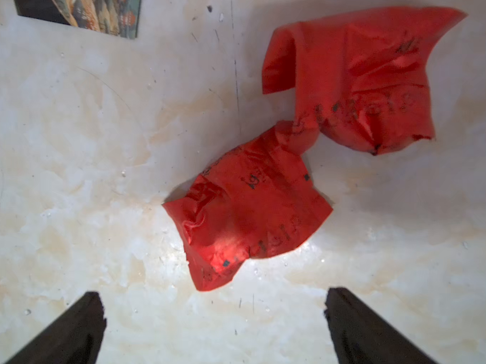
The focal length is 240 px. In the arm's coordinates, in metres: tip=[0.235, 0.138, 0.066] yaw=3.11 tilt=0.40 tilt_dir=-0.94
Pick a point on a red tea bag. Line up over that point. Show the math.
Red tea bag: pixel (352, 59)
Where the gripper would land: (228, 270)
Gap right in the image ≈ 0.048 m
Gap up in the image ≈ 0.092 m
Image right, in the arm's axes = (cos(yaw), sin(yaw)) = (cos(3.11), sin(3.11)) = (-1.000, 0.032)
Image up, in the arm's axes = (-sin(yaw), cos(yaw)) = (-0.032, -1.000)
Move = gap right × image right + gap up × image up = 0.048 × (-1.000, 0.032) + 0.092 × (-0.032, -1.000) = (-0.051, -0.090) m
Target = tip + move = (0.235, 0.138) + (-0.051, -0.090) = (0.184, 0.048) m
Length of the move = √((-0.051)² + (-0.090)²) = 0.103 m
Lined up already (within 0.02 m)? 0.103 ≥ 0.02, so no
